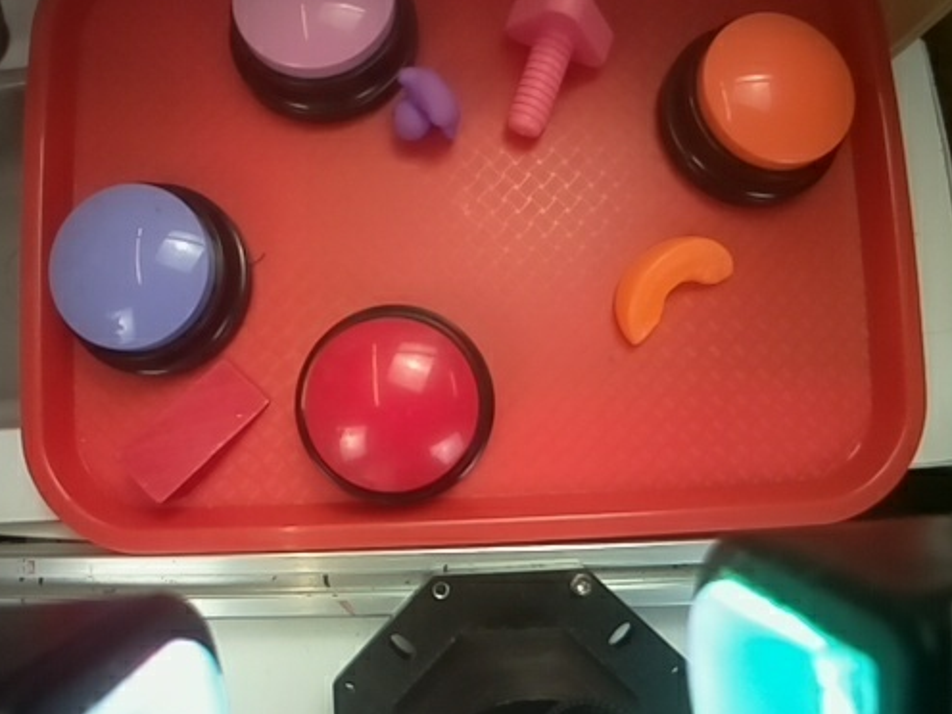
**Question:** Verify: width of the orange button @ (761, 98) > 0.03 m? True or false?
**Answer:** True.

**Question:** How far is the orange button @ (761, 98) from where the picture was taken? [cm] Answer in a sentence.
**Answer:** In this image, the depth of the orange button @ (761, 98) is roughly 26.6 cm.

